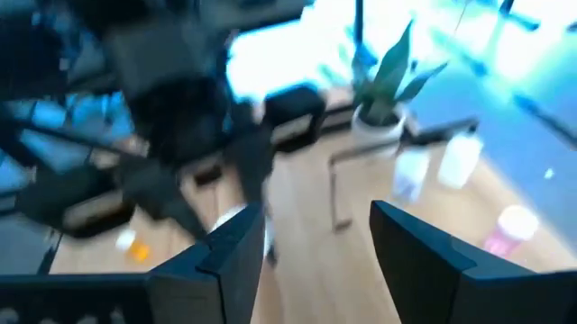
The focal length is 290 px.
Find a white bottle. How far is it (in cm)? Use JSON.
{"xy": [465, 144], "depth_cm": 32.4}
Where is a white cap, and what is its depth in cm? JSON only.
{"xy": [127, 238], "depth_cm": 48.2}
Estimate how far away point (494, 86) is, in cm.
203.3
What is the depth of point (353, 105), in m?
0.709
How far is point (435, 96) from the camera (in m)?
2.048
